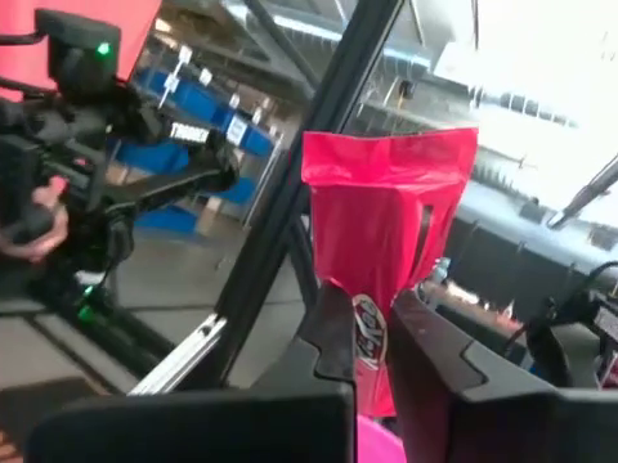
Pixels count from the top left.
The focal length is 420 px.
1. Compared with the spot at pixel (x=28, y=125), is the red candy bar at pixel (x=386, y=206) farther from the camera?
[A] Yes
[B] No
[B] No
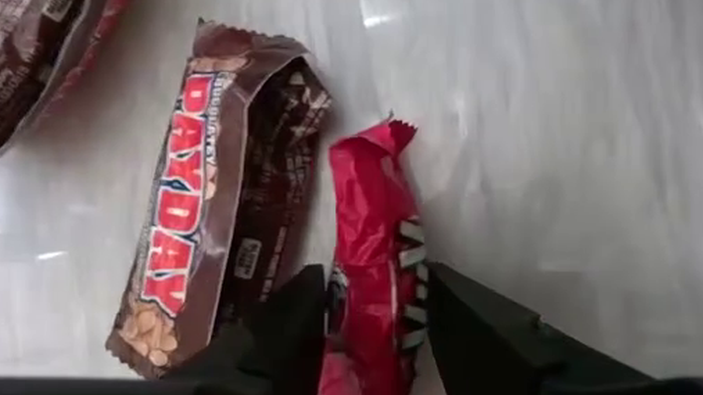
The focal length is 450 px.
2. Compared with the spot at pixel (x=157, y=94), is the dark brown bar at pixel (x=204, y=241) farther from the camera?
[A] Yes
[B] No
[B] No
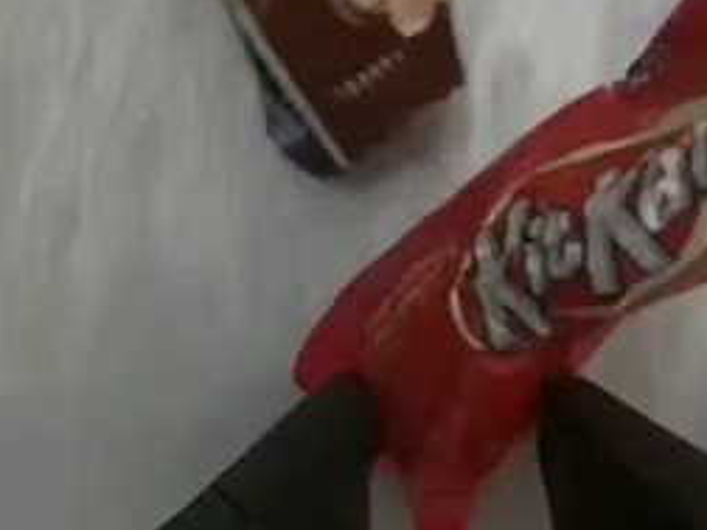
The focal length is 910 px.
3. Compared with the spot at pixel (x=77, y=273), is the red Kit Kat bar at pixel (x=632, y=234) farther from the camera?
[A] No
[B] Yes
[A] No
